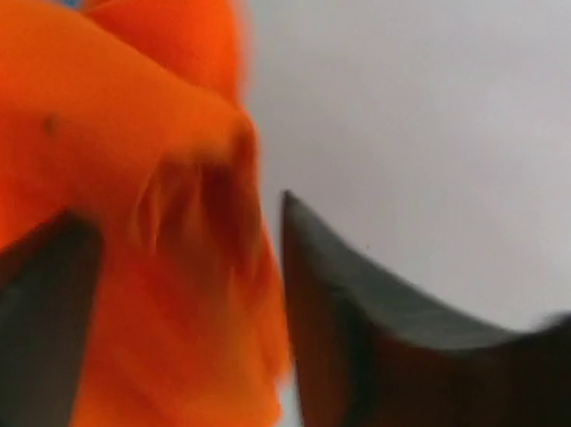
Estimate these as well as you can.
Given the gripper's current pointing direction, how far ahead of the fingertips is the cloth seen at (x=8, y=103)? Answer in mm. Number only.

7

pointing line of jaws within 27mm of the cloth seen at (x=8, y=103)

No

